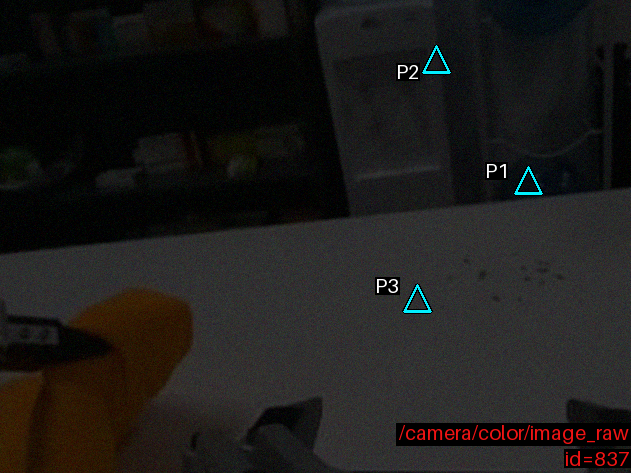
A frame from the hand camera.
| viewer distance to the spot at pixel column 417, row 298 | 0.57 meters |
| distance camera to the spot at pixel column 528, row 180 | 1.80 meters |
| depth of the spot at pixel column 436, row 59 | 1.59 meters |
